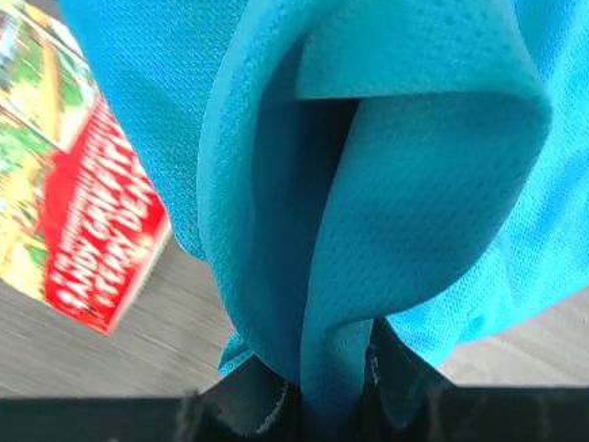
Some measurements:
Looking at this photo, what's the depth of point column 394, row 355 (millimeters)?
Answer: 102 mm
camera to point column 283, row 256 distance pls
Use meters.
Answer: 0.100 m
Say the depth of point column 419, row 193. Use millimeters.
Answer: 84 mm
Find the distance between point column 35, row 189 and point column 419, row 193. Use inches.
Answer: 8.0 in
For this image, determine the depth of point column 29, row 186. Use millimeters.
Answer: 241 mm
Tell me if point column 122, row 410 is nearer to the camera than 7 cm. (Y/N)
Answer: Y
